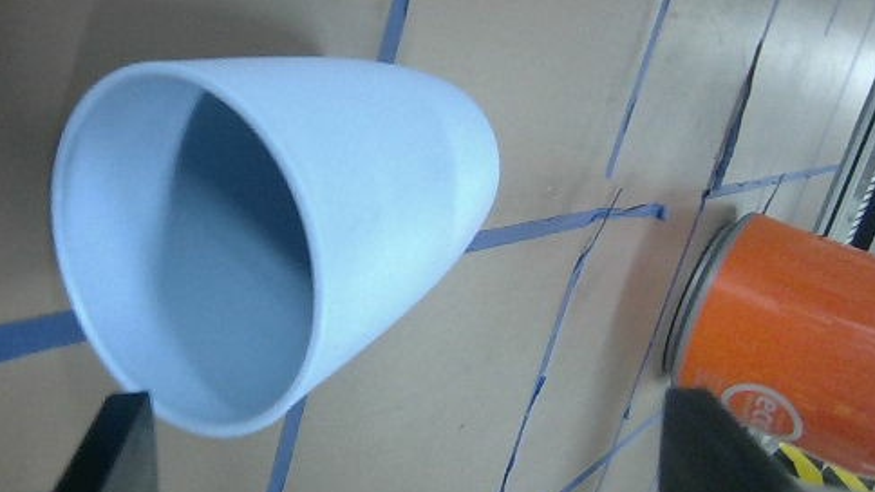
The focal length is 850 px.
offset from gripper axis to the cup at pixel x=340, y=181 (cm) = 1.2 left and 4.1 up
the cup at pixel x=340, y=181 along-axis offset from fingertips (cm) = 0.7
